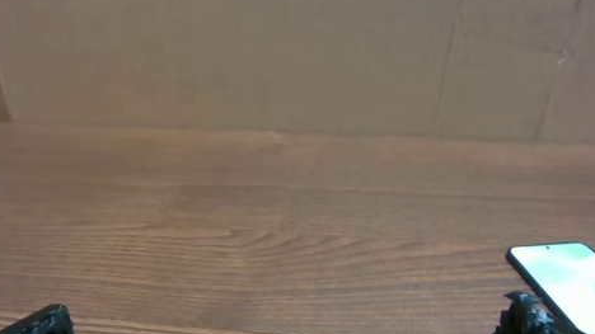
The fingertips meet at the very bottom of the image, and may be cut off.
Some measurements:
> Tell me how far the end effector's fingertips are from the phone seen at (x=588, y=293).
33.8 cm away.
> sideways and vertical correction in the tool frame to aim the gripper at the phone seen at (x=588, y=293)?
Move the gripper 24.6 cm to the right and 14.8 cm down.
